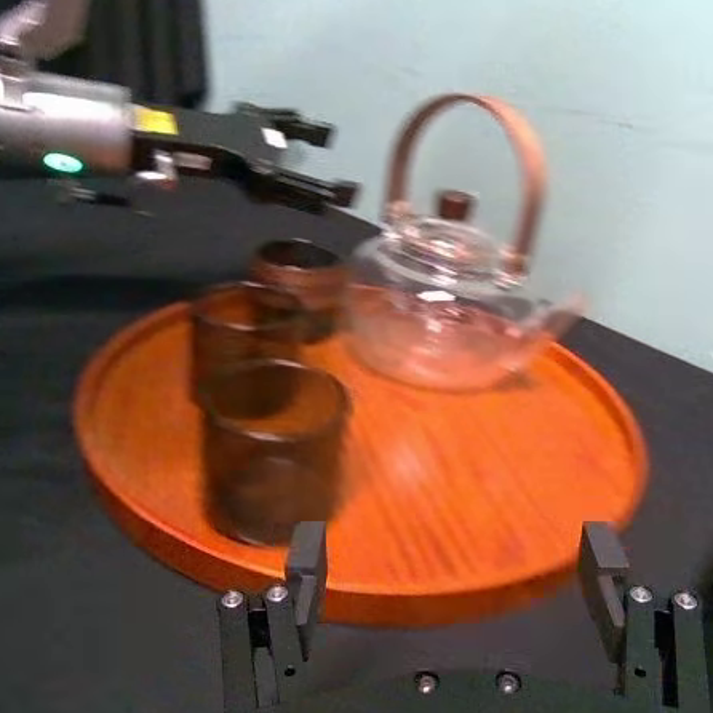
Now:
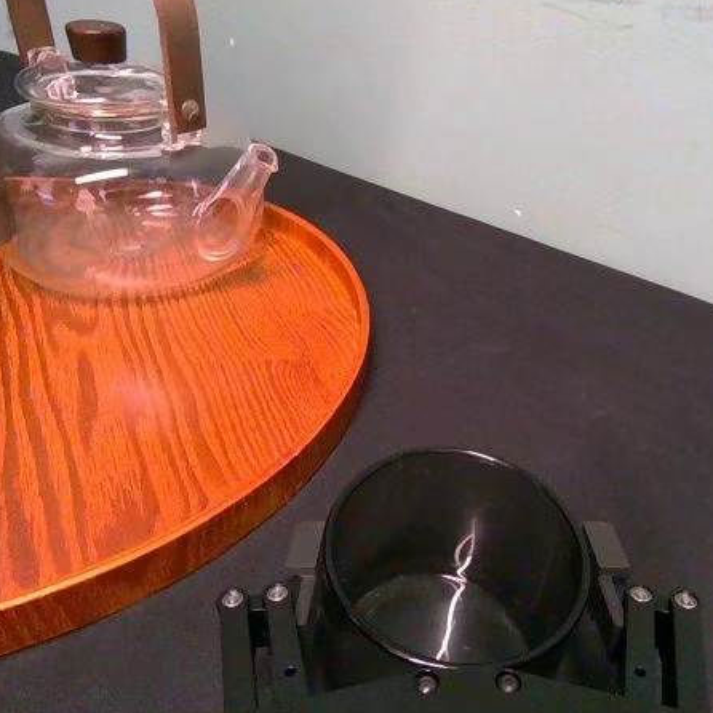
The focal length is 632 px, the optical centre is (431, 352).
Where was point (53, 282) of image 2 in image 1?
[391, 370]
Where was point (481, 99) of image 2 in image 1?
[698, 263]
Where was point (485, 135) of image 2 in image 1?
[697, 291]
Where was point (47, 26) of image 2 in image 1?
[408, 188]
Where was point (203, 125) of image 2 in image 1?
[527, 273]
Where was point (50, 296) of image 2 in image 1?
[385, 380]
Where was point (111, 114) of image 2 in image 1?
[453, 255]
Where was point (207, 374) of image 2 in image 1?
[514, 455]
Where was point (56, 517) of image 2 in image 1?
[445, 541]
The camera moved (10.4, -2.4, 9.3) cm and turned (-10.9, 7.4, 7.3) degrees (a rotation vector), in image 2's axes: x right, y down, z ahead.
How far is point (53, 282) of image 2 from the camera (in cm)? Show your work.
In image 1: (391, 370)
Lens distortion: small
Without the rotation = (391, 370) rotated by (10.9, -7.4, -7.3) degrees = (302, 259)
Disparity in x = 302 - 53 = 249 px
Pixels from centre = 302 - 431 = -129 px
Depth = (focal length * move right - pixels from centre * move ahead) / disparity = (632 * 10.4 - (-129) * 9.3) / 249 = (6572.8 - (-1199.7)) / 249 = 7772.5 / 249 = 31.2 cm
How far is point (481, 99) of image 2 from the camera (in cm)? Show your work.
In image 1: (698, 263)
Lens distortion: small
Without the rotation = (698, 263) rotated by (10.9, -7.4, -7.3) degrees = (596, 114)
Disparity in x = 596 - 481 = 115 px
Pixels from centre = 596 - 431 = 165 px
Depth = (focal length * move right - pixels from centre * move ahead) / disparity = (632 * 10.4 - 165 * 9.3) / 115 = (6572.8 - 1534.5) / 115 = 5038.3 / 115 = 43.8 cm
